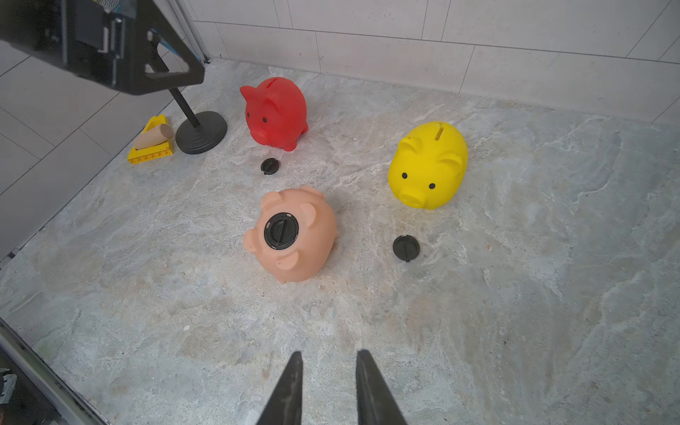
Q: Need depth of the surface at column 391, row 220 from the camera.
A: Approx. 37.9 centimetres
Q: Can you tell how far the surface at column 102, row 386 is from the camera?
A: Approx. 32.3 centimetres
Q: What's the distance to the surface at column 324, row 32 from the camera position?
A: Approx. 51.6 centimetres
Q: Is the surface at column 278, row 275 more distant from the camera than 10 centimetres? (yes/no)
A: Yes
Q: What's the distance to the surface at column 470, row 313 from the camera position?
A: Approx. 30.2 centimetres
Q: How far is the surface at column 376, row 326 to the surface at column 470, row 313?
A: Approx. 12.0 centimetres
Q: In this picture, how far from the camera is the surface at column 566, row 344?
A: Approx. 27.4 centimetres
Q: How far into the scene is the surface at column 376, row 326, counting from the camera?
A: Approx. 31.1 centimetres
